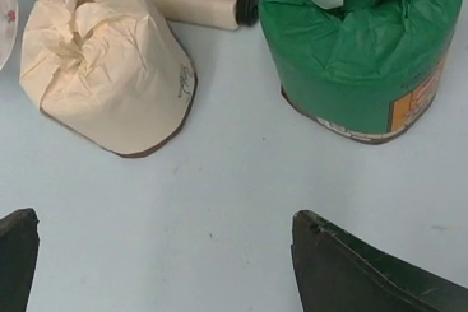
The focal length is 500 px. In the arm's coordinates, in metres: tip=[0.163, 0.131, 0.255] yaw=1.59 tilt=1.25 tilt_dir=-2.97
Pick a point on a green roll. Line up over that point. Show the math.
Green roll: pixel (360, 3)
Spot straight below the gripper: (306, 286)
Offset right in the image ≈ 0.064 m
Offset up in the image ≈ 0.145 m
Image right, in the arm's axes = (cos(yaw), sin(yaw)) = (cos(1.59), sin(1.59)) = (-0.019, 1.000)
Image up, in the arm's axes = (-sin(yaw), cos(yaw)) = (-1.000, -0.019)
Move = offset right × image right + offset up × image up = 0.064 × (-0.019, 1.000) + 0.145 × (-1.000, -0.019) = (-0.146, 0.061) m
Target = tip + move = (0.163, 0.131) + (-0.146, 0.061) = (0.017, 0.192) m
Length of the move = √((-0.146)² + 0.061²) = 0.158 m
Lined up before the move (within 0.02 m)? 0.158 ≥ 0.02, so no
